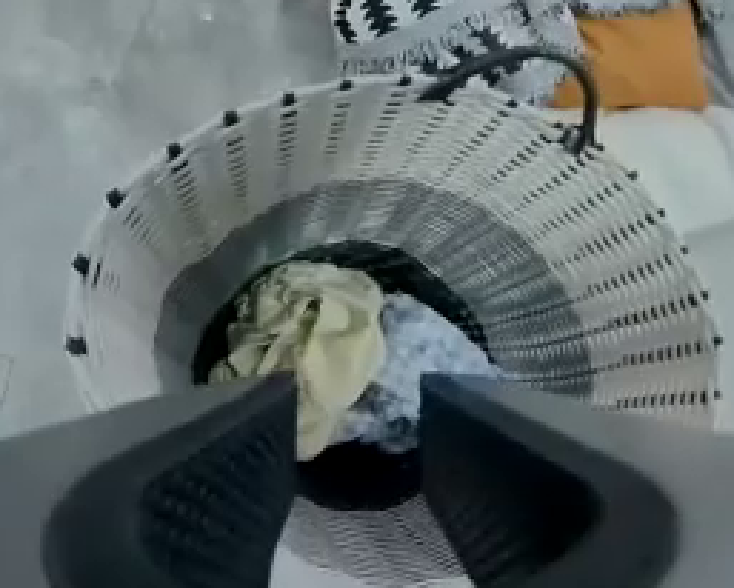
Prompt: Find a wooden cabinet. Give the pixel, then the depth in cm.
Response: I don't see any wooden cabinet in this image.

